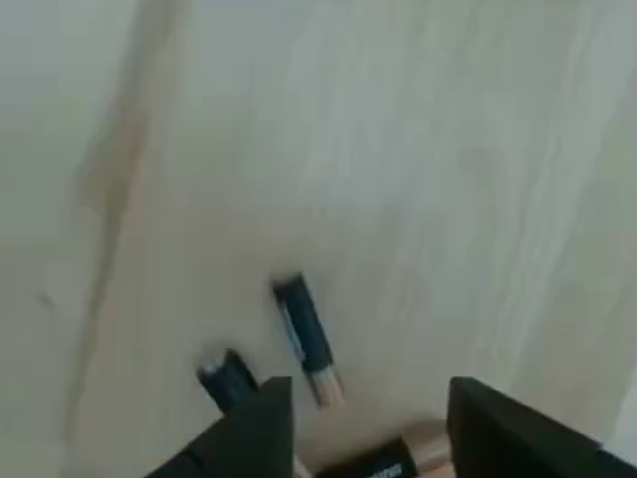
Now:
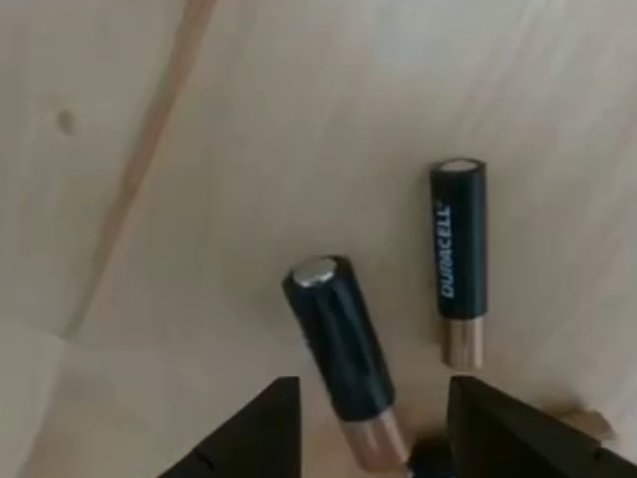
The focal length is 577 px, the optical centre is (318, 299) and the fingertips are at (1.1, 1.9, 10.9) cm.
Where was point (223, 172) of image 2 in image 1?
[145, 313]
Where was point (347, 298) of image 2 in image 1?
[237, 374]
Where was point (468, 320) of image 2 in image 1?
[321, 371]
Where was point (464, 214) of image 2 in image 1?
[296, 306]
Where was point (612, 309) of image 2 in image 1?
[425, 352]
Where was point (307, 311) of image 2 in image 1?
[215, 389]
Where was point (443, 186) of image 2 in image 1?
[278, 292]
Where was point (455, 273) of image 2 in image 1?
[303, 343]
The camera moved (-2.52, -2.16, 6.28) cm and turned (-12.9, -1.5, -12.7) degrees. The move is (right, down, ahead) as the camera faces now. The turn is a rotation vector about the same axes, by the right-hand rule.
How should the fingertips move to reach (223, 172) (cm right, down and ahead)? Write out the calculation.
Match in image 1: (145, 313)
Lens distortion: small
With the camera's turn undone = (145, 313) rotated by (12.9, 1.5, 12.7) degrees = (173, 145)
Shift in x = 173 - 223 = -50 px
Pixels from centre = 173 - 318 = -145 px
Depth = (focal length * move right - pixels from centre * move ahead) / shift = (577 * (-2.52) - (-145) * 6.28) / (-50) = (-1454.04 - (-910.6)) / (-50) = -543.44 / (-50) = 10.9 cm
Right of the camera = (x - centre x) * depth / focal length = (223 - 318) * 10.9 / 577 = -1.8 cm
Down from the camera = (y - centre y) * depth / focal length = (172 - 299) * 10.9 / 577 = -2.4 cm
From the fingertips = (right, down, depth) - fingertips = (-1.8, -2.4, 10.9) - (1.1, 1.9, 10.9) = (-2.9, -4.3, 0.0) cm
Would closing now pinch that exact spot? no
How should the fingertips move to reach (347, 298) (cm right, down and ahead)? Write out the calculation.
Match in image 1: (237, 374)
Lens distortion: small
With the camera's turn undone = (237, 374) rotated by (12.9, 1.5, 12.7) degrees = (252, 227)
Shift in x = 252 - 347 = -95 px
Pixels from centre = 252 - 318 = -66 px
Depth = (focal length * move right - pixels from centre * move ahead) / shift = (577 * (-2.52) - (-66) * 6.28) / (-95) = (-1454.04 - (-414.48)) / (-95) = -1039.56 / (-95) = 10.9 cm
Right of the camera = (x - centre x) * depth / focal length = (347 - 318) * 10.9 / 577 = 0.5 cm
Down from the camera = (y - centre y) * depth / focal length = (298 - 299) * 10.9 / 577 = 0.0 cm
From the fingertips = (right, down, depth) - fingertips = (0.5, 0.0, 10.9) - (1.1, 1.9, 10.9) = (-0.6, -1.9, 0.0) cm
Would closing now pinch that exact spot? maybe
